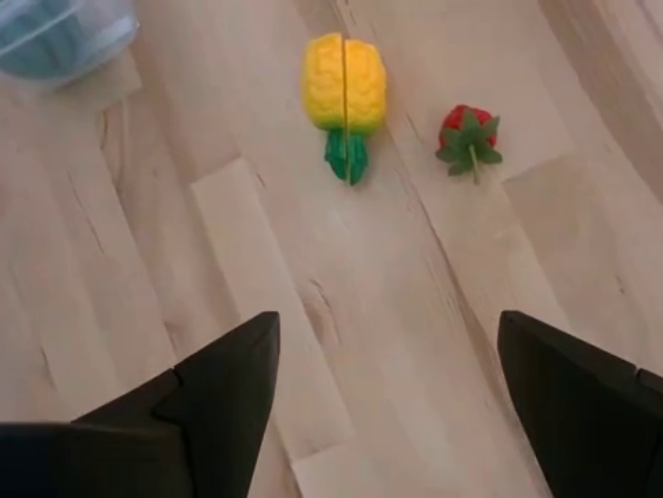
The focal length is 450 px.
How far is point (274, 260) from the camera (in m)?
0.284
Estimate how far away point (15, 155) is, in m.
0.322
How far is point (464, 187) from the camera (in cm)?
26.8
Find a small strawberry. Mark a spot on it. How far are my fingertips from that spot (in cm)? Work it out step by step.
Where the fingertips would meet: at (398, 329), depth ≈ 10.9 cm
Small strawberry: at (470, 129), depth ≈ 23.9 cm
Ahead = object depth - fingertip depth = 23.9 - 10.9 = 13.0 cm
Right of the fingertips ≈ 5.1 cm
Down from the fingertips ≈ -8.4 cm
Distance = sqrt(ahead^2 + right^2 + down^2) = sqrt(13.0^2 + 5.1^2 + (-8.4)^2) = 16.3 cm
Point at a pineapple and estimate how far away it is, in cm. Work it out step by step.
Position in the image: (344, 71)
Opposite edges: (343, 40), (343, 180)
Span in pixels = 180 - 40 = 140 px
True span ≈ 7.5 cm
Distance from the camera = focal length * true span / span in pixels = 450 * 7.5 / 140 = 24.1 cm
